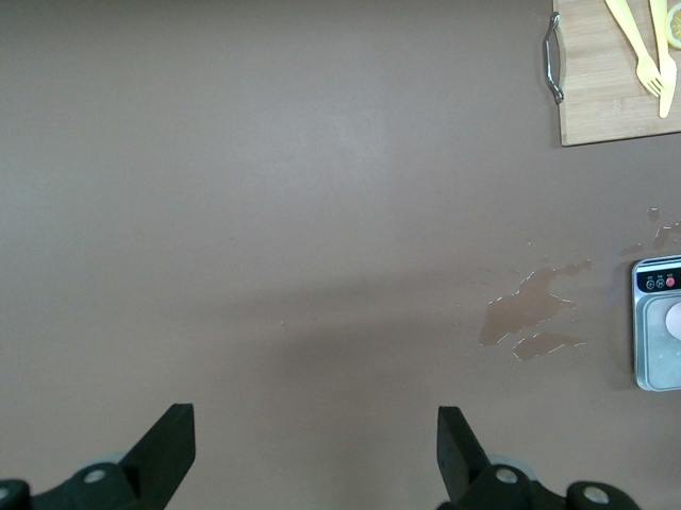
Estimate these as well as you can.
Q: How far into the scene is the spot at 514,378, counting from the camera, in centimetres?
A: That's 63.4 cm.
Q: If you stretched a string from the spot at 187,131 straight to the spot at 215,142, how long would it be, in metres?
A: The distance is about 0.041 m.
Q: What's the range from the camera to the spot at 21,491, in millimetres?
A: Estimated at 97 mm.
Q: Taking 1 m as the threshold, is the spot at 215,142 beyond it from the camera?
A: No.
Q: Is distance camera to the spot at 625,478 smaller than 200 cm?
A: Yes.
